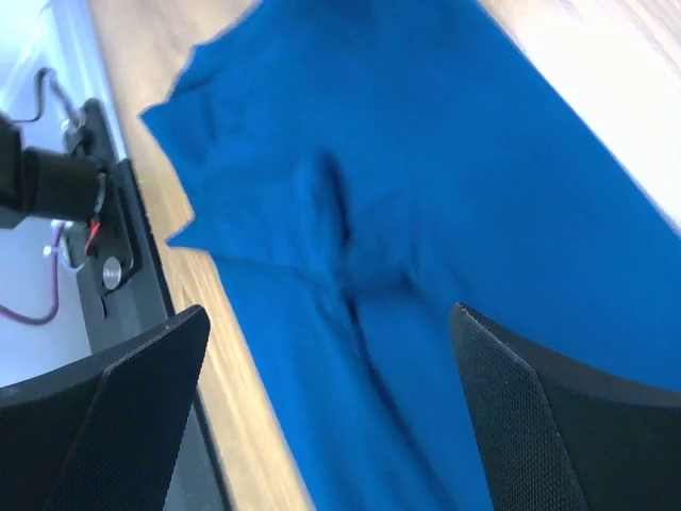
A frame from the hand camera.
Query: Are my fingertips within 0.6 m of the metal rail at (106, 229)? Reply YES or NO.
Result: YES
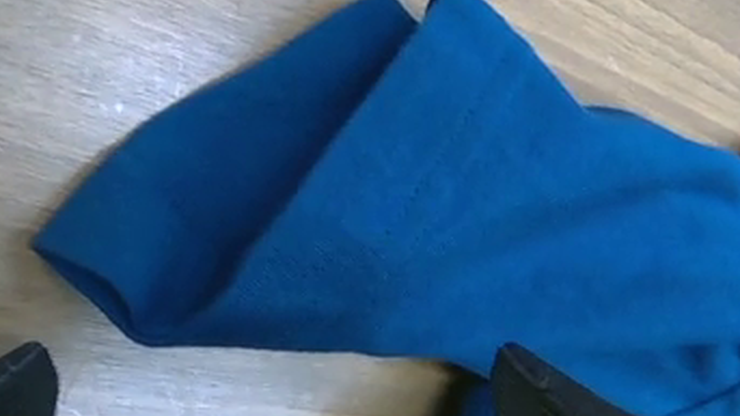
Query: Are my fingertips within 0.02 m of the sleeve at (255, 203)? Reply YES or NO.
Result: NO
